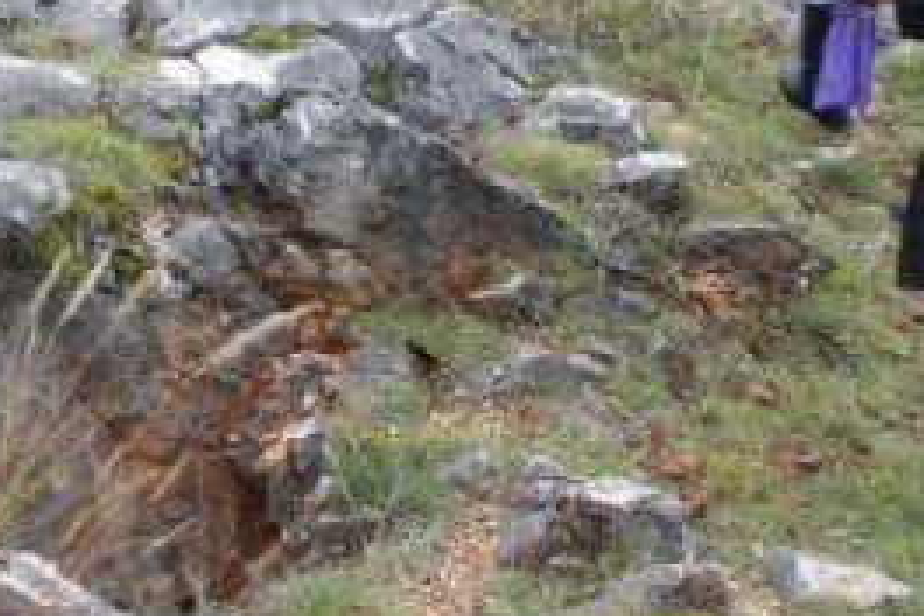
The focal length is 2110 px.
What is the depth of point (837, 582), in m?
4.098
